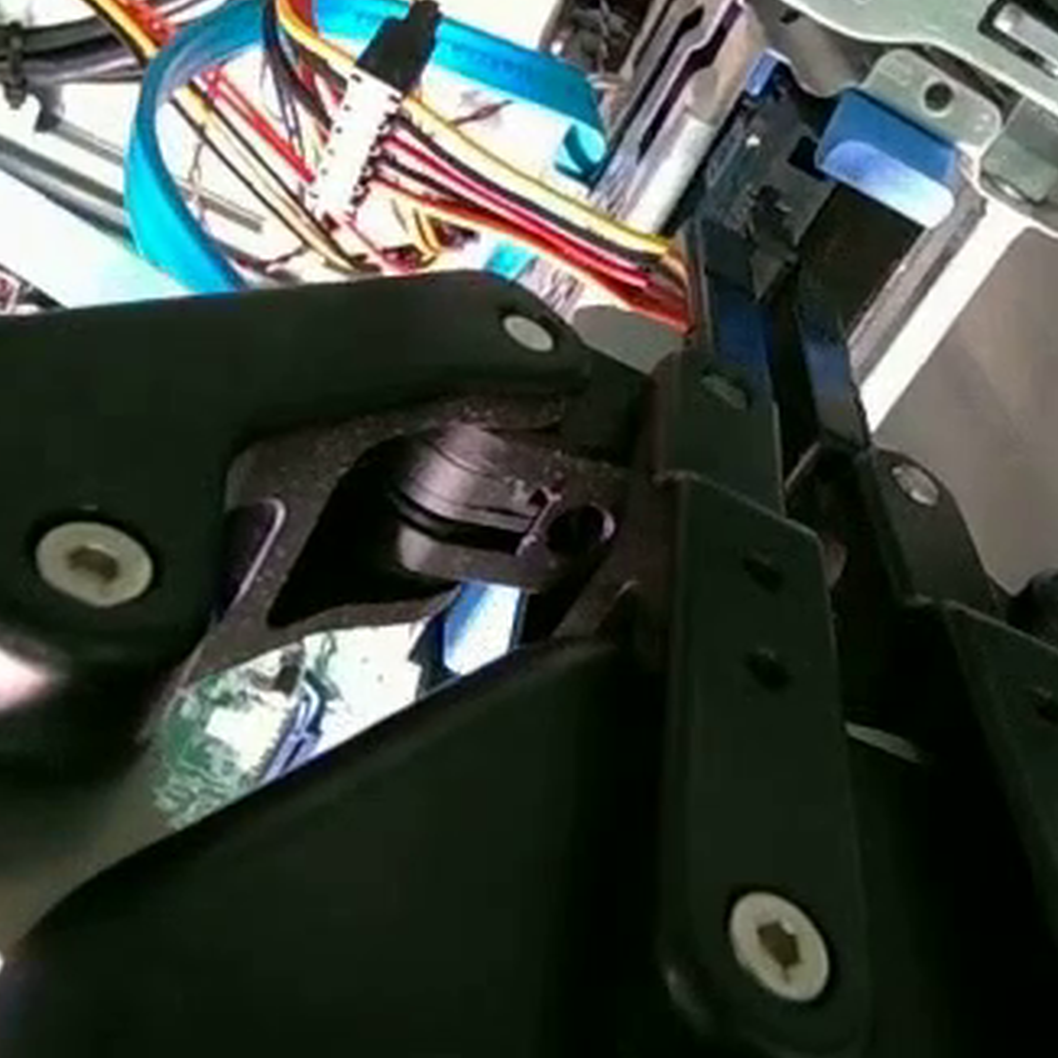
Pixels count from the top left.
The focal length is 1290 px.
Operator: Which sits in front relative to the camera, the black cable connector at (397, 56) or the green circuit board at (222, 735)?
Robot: The black cable connector.
